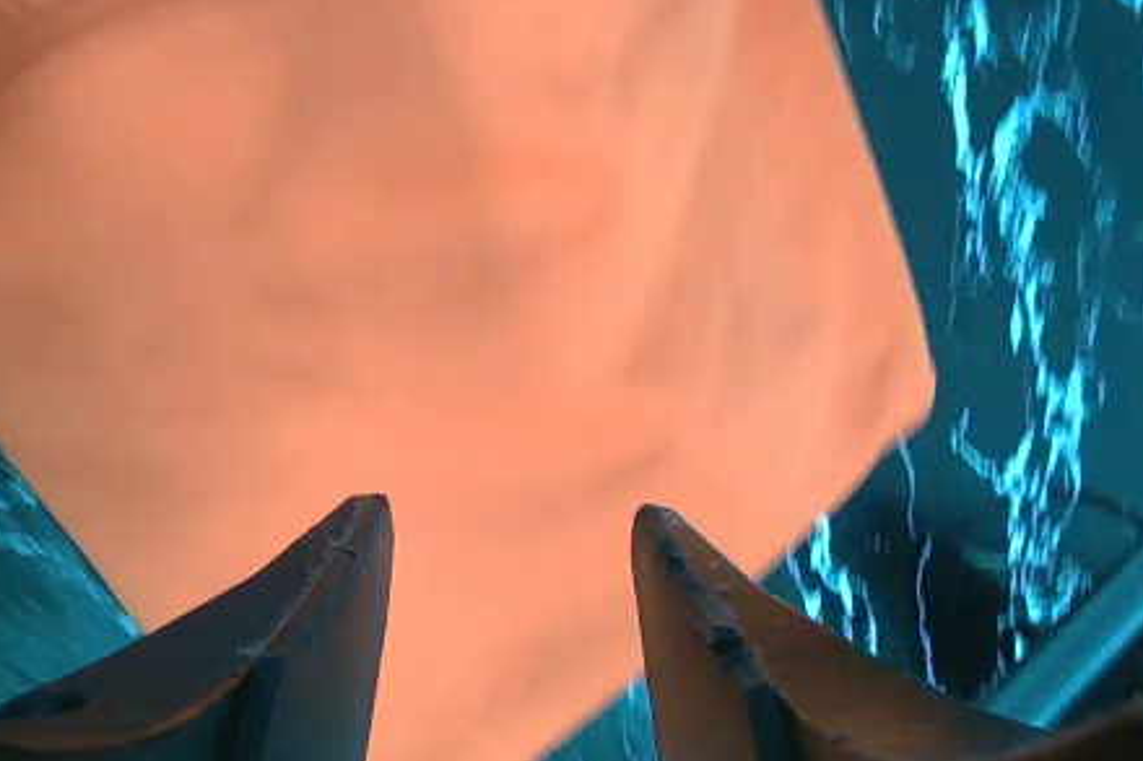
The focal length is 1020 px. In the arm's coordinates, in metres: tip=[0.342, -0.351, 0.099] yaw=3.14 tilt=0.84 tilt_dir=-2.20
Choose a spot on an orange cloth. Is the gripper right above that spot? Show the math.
Orange cloth: at (307, 133)
Going straight down, the gripper lands at: (303, 414)
Offset right in the image ≈ 0.001 m
Offset up in the image ≈ 0.058 m
Image right, in the arm's axes = (cos(yaw), sin(yaw)) = (cos(3.14), sin(3.14)) = (-1.000, 0.002)
Image up, in the arm's axes = (-sin(yaw), cos(yaw)) = (-0.002, -1.000)
Move = offset right × image right + offset up × image up = 0.001 × (-1.000, 0.002) + 0.058 × (-0.002, -1.000) = (-0.001, -0.058) m
Goal = tip + move = (0.342, -0.351) + (-0.001, -0.058) = (0.341, -0.409) m
Distance to move = √((-0.001)² + (-0.058)²) = 0.058 m
Lined up (within 0.02 m)? 0.058 ≥ 0.02, so no
